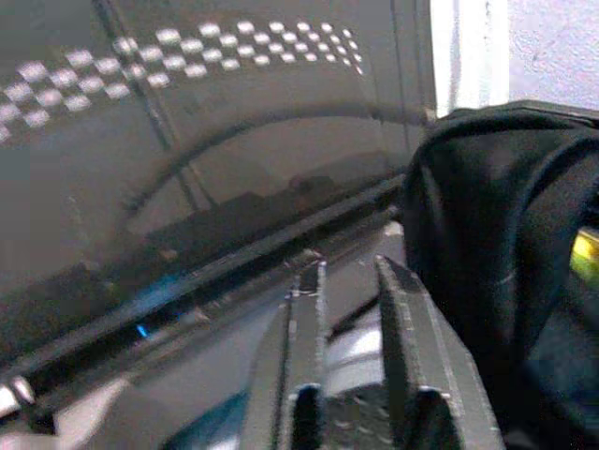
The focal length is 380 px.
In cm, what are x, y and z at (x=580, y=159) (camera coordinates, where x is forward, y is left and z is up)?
(10.3, -7.6, 1.8)

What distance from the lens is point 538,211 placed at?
0.11m

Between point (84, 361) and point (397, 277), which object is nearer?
point (397, 277)

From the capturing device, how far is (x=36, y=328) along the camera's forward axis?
0.721 ft

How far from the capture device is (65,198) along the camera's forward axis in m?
0.21

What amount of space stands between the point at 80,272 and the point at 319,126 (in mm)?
196

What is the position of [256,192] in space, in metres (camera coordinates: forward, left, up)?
(0.284, 0.033, 0.023)

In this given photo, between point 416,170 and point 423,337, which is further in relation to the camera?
point 416,170

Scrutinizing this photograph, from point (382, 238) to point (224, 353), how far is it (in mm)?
165

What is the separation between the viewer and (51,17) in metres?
0.19

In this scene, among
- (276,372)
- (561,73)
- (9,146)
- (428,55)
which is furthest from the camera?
(561,73)

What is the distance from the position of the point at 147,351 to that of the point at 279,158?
162 millimetres

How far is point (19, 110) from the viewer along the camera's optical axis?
7.50 inches

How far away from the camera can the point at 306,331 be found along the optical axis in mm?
72

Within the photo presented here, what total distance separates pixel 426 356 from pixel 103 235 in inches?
8.55

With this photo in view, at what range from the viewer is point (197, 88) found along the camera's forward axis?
23.9cm

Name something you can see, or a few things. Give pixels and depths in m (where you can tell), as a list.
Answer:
- raised dark lid (186, 138): 0.243 m
- garment (505, 235)

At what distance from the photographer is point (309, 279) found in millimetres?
86
